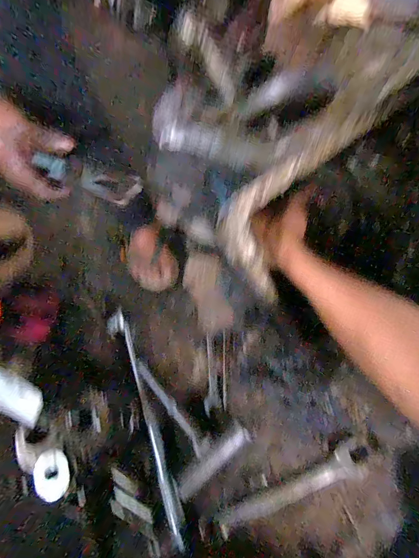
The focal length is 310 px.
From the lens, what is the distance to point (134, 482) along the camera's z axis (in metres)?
0.504

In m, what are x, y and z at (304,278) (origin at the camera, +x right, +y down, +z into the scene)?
(0.110, 0.002, 0.346)

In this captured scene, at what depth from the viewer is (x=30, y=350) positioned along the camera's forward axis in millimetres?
627

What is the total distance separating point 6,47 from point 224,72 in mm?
246

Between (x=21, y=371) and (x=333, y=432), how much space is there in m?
0.578

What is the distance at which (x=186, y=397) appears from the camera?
0.577 metres

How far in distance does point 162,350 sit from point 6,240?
0.437 m

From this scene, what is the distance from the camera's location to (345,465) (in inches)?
18.67

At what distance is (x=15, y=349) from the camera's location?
0.617 metres

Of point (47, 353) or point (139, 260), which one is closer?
point (47, 353)

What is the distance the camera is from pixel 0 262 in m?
0.731

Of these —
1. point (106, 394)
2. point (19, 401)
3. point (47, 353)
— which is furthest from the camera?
point (47, 353)

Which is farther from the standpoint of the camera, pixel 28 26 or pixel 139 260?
pixel 139 260

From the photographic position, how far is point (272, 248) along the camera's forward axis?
0.400 meters

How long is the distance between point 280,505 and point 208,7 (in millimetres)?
700

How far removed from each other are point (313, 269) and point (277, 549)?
0.436 metres

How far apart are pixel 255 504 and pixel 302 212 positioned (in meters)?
0.465

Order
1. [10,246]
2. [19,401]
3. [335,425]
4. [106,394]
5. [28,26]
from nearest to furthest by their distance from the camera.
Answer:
[28,26] → [19,401] → [335,425] → [106,394] → [10,246]

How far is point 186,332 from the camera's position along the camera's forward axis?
0.656 m

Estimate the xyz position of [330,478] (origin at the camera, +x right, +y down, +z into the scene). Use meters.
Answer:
(0.206, 0.340, 0.467)

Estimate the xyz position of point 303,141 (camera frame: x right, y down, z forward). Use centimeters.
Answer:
(8.3, -11.5, 28.2)

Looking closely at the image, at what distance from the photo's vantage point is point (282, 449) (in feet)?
1.658

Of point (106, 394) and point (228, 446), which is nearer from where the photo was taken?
point (228, 446)
